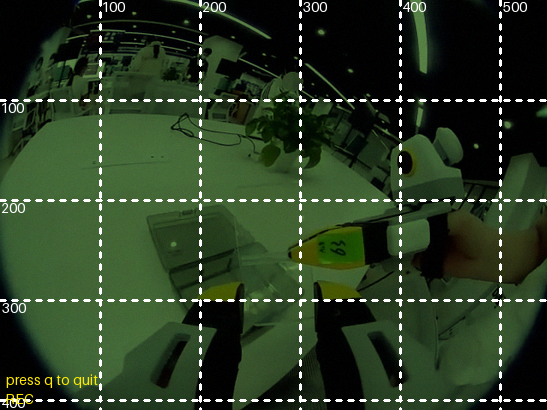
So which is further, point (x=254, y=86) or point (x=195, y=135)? point (x=254, y=86)
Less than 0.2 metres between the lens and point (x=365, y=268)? nope
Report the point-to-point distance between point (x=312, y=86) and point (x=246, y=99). 2.24 metres
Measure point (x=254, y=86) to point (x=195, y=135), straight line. 4.94 metres
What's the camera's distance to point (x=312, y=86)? 4.84 metres
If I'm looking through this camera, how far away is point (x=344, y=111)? 4.84 metres
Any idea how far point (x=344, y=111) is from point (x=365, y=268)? 5.69 metres
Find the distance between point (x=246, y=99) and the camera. 4.29 metres
